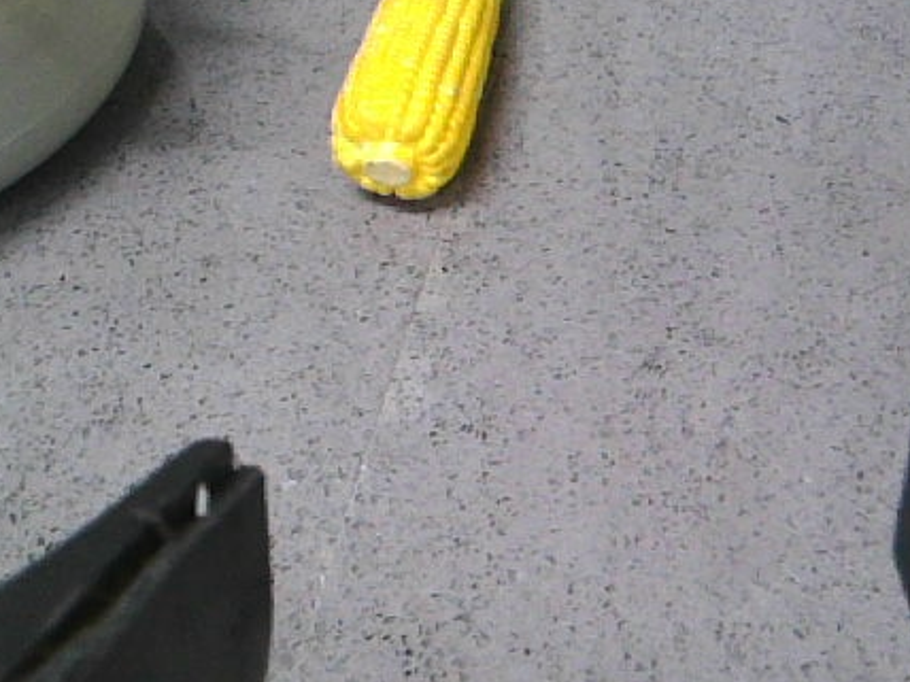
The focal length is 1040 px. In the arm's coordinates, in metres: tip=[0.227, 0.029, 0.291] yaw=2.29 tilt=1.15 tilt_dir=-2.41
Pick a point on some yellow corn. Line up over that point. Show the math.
Yellow corn: at (405, 111)
Spot straight below the gripper: below the picture
Error right in the picture ≈ -0.062 m
Error up in the picture ≈ 0.228 m
Picture right, in the arm's axes = (cos(yaw), sin(yaw)) = (cos(2.29), sin(2.29)) = (-0.659, 0.752)
Picture up, in the arm's axes = (-sin(yaw), cos(yaw)) = (-0.752, -0.659)
Move = error right × picture right + error up × picture up = -0.062 × (-0.659, 0.752) + 0.228 × (-0.752, -0.659) = (-0.131, -0.197) m
Goal = tip + move = (0.227, 0.029) + (-0.131, -0.197) = (0.096, -0.168) m
Length of the move = √((-0.131)² + (-0.197)²) = 0.237 m
Lined up before the move (within 0.02 m)? 0.237 ≥ 0.02, so no
